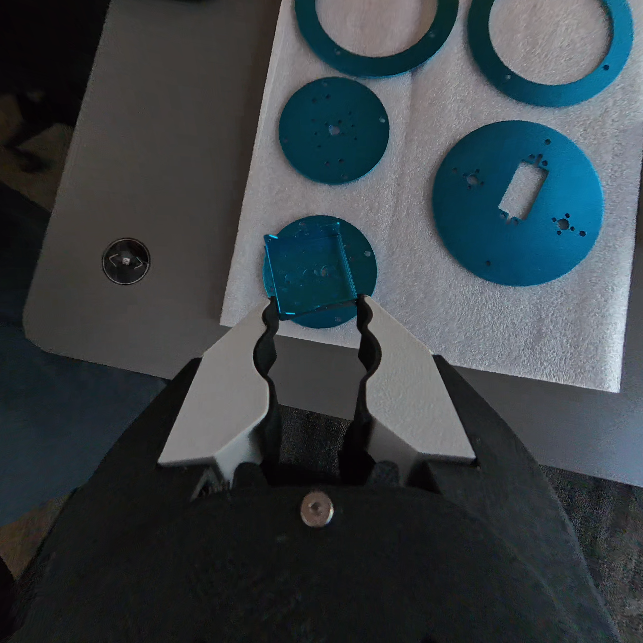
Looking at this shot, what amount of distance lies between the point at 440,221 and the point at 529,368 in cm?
12.0

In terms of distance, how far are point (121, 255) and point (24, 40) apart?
64.3 cm

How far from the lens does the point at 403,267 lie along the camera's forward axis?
19.2 cm

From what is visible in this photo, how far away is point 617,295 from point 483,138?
14.5 centimetres

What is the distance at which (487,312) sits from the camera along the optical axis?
18.9 cm

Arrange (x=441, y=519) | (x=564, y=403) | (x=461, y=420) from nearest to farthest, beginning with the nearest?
(x=441, y=519) → (x=461, y=420) → (x=564, y=403)

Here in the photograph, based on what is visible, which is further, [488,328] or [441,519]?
[488,328]

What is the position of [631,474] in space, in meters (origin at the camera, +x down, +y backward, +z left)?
(0.105, -0.185, -0.213)

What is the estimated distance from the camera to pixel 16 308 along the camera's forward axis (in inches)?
9.88

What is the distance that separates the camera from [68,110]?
0.703 m

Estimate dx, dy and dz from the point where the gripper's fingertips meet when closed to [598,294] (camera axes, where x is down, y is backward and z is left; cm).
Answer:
(-0.6, -3.6, -19.6)

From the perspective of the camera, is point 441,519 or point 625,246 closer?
point 441,519

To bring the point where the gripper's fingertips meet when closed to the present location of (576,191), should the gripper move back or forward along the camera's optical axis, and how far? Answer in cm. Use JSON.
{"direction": "forward", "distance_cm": 3.8}

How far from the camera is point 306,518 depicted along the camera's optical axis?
0.050 meters

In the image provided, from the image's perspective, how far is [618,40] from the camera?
19.8 centimetres

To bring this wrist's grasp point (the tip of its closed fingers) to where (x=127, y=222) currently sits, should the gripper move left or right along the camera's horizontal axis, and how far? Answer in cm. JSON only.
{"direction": "left", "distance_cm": 14.1}

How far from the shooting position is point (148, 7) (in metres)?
0.206

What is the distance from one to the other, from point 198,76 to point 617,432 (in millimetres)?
396

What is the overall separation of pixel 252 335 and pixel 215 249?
0.122 metres

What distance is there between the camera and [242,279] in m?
0.191

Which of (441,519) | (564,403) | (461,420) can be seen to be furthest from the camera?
(564,403)

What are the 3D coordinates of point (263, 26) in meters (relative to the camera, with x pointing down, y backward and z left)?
(-0.223, -0.205, 0.044)

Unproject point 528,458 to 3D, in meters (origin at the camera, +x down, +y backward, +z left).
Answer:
(0.032, -0.062, -0.048)

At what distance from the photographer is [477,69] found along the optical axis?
0.199 metres

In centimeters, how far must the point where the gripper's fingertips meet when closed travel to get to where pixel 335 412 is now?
8.6

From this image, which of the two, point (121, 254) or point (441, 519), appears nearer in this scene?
point (441, 519)
